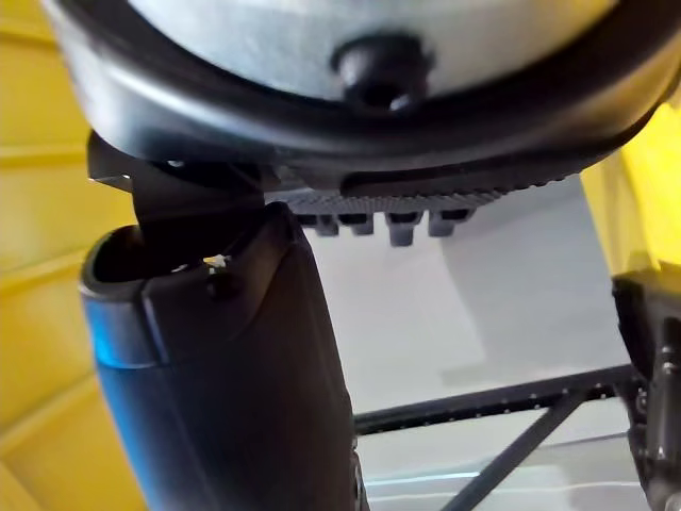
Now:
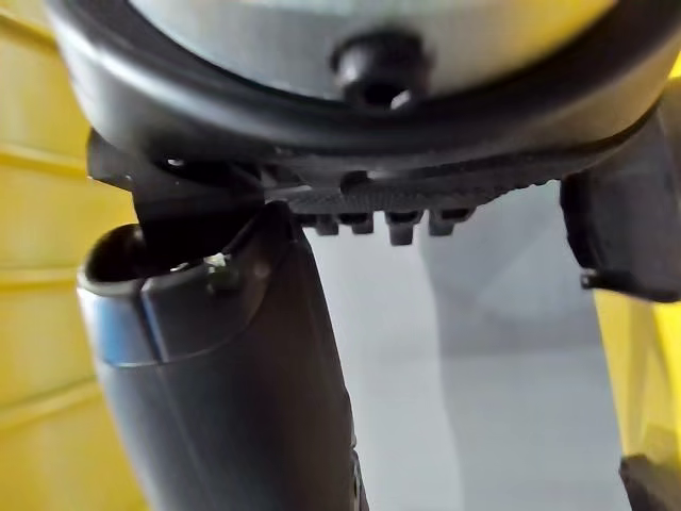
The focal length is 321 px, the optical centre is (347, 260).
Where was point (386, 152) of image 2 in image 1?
on the gripper
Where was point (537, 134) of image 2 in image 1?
on the gripper
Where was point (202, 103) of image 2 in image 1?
moved
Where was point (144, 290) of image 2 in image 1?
on the gripper
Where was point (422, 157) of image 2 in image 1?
on the gripper
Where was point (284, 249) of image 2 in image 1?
on the gripper
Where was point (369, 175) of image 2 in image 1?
on the gripper
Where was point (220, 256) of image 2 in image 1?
on the gripper
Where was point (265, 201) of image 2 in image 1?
on the gripper
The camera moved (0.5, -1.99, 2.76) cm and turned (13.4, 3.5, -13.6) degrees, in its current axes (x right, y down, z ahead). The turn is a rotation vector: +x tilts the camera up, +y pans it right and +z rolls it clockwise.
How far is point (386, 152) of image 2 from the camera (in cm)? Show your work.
In image 1: it moves with the camera, so can't triangulate
Depth: about 6.0 cm
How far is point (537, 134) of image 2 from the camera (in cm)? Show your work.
In image 1: it moves with the camera, so can't triangulate
Depth: about 6.1 cm
